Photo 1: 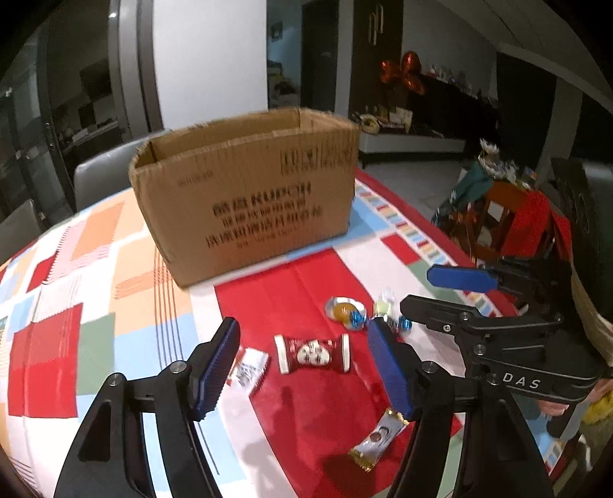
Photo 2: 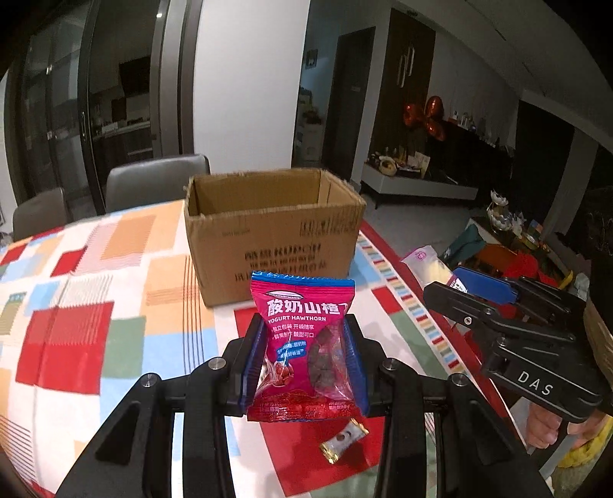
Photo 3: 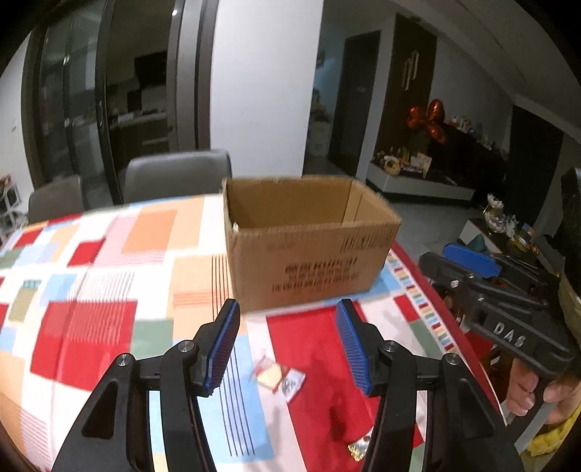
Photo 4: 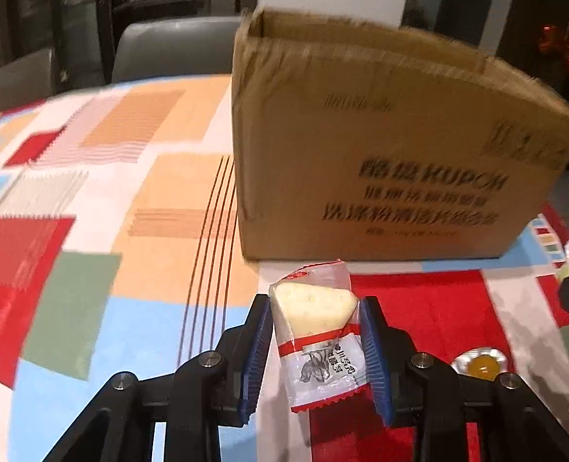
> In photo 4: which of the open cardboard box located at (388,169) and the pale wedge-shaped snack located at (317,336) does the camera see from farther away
open cardboard box
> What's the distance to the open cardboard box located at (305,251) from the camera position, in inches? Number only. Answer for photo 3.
10.3
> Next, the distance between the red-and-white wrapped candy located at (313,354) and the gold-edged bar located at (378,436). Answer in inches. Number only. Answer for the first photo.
3.6
